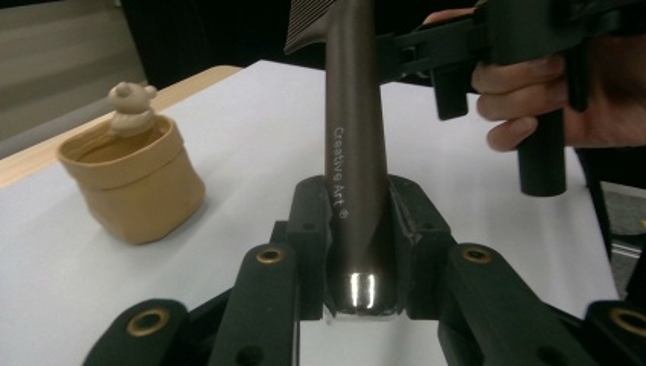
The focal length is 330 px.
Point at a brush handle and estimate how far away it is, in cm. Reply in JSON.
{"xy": [361, 247], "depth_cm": 7.6}
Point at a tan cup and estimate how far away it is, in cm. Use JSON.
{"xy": [133, 173], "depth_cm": 21.9}
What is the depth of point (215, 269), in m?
0.237
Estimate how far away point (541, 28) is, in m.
0.124
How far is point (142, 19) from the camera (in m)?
1.204
